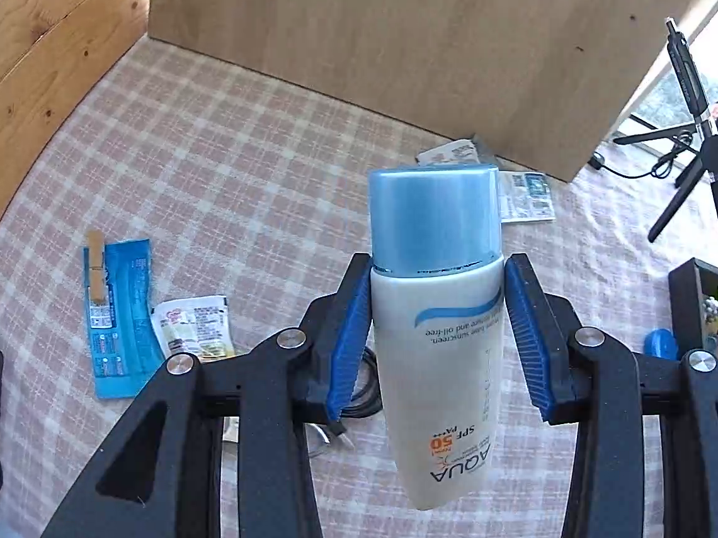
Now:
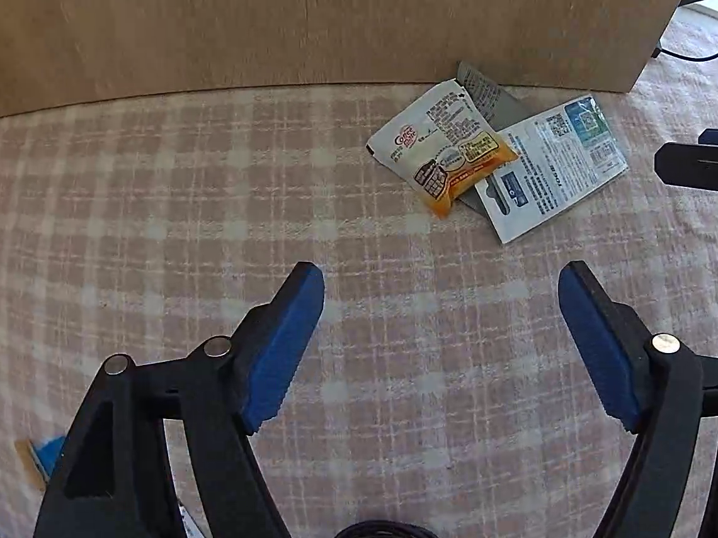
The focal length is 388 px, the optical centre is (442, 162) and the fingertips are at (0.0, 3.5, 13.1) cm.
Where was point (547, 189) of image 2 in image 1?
[503, 208]
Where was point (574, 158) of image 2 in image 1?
[522, 200]
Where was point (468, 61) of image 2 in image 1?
[480, 134]
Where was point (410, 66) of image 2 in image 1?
[449, 126]
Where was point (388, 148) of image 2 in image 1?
[427, 161]
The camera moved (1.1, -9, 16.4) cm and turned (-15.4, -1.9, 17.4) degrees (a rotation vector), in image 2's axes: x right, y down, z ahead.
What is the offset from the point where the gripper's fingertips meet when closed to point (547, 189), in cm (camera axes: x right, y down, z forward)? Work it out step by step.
In image 1: (503, 208)
Lens distortion: small
Without the rotation = (503, 208) rotated by (15.4, 1.9, -17.4) degrees = (512, 82)
Parallax in y = 82 − 189 = -107 px
Pixels from centre = 82 − 162 = -80 px
Depth = (focal length × move down − pixels from centre × move ahead) ÷ parallax = (388 × (-9) − (-80) × 16.4) ÷ (-107) = (-3492 − (-1312)) ÷ (-107) = -2180 ÷ (-107) = 20.4 cm
Right of the camera ≈ 5.7 cm
Down from the camera ≈ 1.5 cm
From the fingertips = (right, down, depth) − fingertips = (5.7, 1.5, 20.4) − (0.0, 3.5, 13.1) = (5.7, -2.0, 7.3) cm
Is that point where the fingertips would close? no
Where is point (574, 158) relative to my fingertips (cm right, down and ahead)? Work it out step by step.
In image 1: (522, 200)
Lens distortion: small
Without the rotation = (522, 200) rotated by (15.4, 1.9, -17.4) degrees = (529, 68)
Parallax in y = 68 − 158 = -90 px
Pixels from centre = 68 − 162 = -94 px
Depth = (focal length × move down − pixels from centre × move ahead) ÷ parallax = (388 × (-9) − (-94) × 16.4) ÷ (-90) = (-3492 − (-1541.6)) ÷ (-90) = -1950.4 ÷ (-90) = 21.7 cm
Right of the camera ≈ 7.7 cm
Down from the camera ≈ -0.3 cm
From the fingertips = (right, down, depth) − fingertips = (7.7, -0.3, 21.7) − (0.0, 3.5, 13.1) = (7.7, -3.8, 8.6) cm
Is that point where the fingertips would close? no
